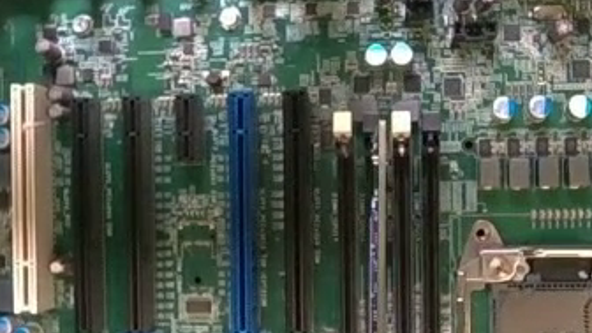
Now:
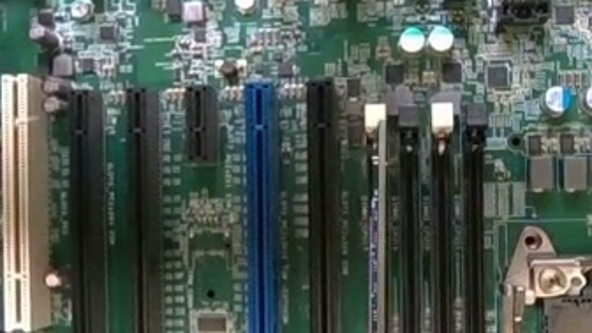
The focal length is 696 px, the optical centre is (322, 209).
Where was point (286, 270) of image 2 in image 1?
[264, 258]
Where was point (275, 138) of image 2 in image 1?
[255, 141]
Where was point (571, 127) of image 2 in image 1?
[517, 132]
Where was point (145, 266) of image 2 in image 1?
[139, 255]
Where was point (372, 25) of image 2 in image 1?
[342, 41]
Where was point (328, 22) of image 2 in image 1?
[303, 37]
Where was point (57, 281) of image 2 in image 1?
[60, 268]
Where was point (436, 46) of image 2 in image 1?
[397, 60]
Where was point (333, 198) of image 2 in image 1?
[306, 194]
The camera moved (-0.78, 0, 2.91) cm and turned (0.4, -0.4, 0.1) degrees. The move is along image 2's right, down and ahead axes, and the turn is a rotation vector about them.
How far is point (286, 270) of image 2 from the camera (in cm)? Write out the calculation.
Same point in image 1: (264, 258)
Lens distortion: small
Corrected for the turn = (264, 258) rotated by (-0.4, 0.4, -0.1) degrees = (269, 263)
Disparity in x = 269 - 286 = -17 px
Pixels from centre = 269 - 322 = -53 px
Depth = (focal length * move right - pixels from centre * move ahead) / disparity = (696 * (-0.78) - (-53) * 2.91) / (-17) = (-542.88 - (-154.23)) / (-17) = -388.65 / (-17) = 22.9 cm
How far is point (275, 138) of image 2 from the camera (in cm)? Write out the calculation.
Same point in image 1: (255, 141)
Lens distortion: small
Corrected for the turn = (255, 141) rotated by (-0.4, 0.4, -0.1) degrees = (260, 146)
Disparity in x = 260 - 275 = -15 px
Pixels from centre = 260 - 322 = -62 px
Depth = (focal length * move right - pixels from centre * move ahead) / disparity = (696 * (-0.78) - (-62) * 2.91) / (-15) = (-542.88 - (-180.42)) / (-15) = -362.46 / (-15) = 24.2 cm
